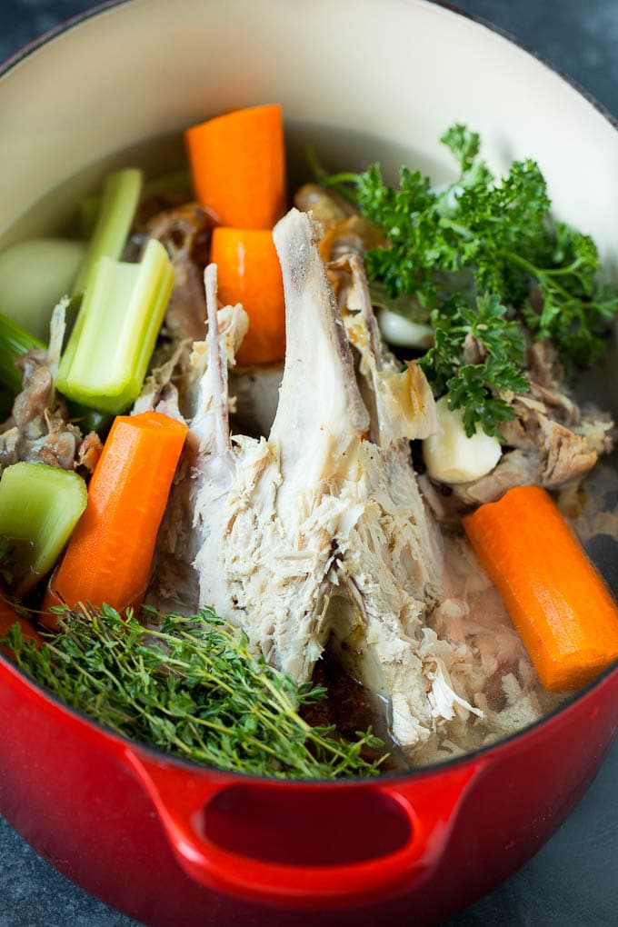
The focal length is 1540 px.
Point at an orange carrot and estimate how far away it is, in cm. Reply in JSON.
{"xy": [121, 515], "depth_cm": 51.1}
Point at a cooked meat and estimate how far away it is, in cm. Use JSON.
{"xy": [329, 523], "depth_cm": 47.9}
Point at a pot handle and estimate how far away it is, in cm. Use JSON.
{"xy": [304, 880], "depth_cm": 39.7}
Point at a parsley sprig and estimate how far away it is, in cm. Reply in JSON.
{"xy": [482, 373], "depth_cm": 53.7}
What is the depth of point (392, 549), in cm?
49.6
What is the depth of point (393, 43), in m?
0.574
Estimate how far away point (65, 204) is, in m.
0.603
